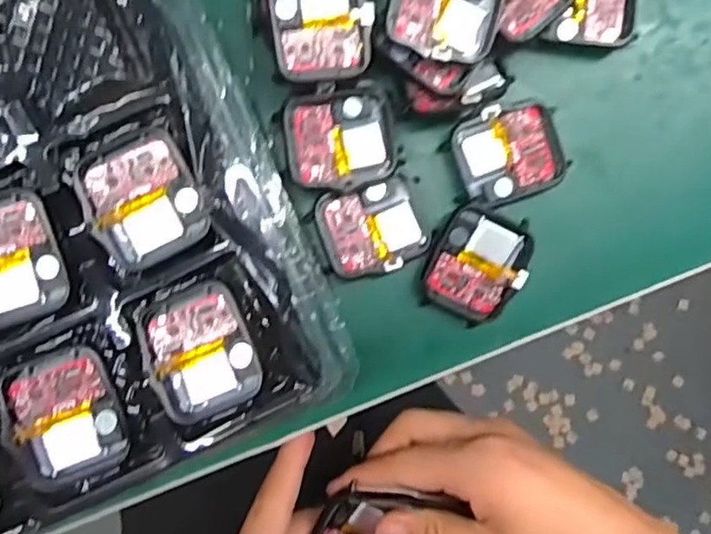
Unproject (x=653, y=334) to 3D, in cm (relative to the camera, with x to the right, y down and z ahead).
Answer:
(44.1, 9.9, 101.2)

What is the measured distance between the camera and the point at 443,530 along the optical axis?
0.305 metres

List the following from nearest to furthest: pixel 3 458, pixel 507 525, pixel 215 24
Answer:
pixel 3 458 < pixel 215 24 < pixel 507 525

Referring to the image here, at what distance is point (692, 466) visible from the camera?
3.342 ft

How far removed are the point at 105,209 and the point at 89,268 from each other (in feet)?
0.067

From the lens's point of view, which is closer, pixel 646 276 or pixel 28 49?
pixel 28 49

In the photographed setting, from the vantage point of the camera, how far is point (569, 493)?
281 mm

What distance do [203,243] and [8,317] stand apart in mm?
69

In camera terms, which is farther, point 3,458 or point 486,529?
point 486,529

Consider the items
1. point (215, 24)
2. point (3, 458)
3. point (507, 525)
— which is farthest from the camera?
point (507, 525)

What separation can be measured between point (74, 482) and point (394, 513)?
150mm

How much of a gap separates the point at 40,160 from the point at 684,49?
26.2 cm

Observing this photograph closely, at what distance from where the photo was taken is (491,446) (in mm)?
292

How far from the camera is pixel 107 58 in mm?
216

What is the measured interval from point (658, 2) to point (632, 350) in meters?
0.810

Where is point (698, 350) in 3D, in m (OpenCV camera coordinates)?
(0.511, 0.124, 1.020)

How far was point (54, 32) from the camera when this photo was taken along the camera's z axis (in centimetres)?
21.8

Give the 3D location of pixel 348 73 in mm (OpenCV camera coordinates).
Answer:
(-3, -74, 254)

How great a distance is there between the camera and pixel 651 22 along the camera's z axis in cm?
28.5

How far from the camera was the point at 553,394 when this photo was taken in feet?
3.265

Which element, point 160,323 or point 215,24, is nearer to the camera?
point 160,323

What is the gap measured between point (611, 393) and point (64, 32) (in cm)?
95.8

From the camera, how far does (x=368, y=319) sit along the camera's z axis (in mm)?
279
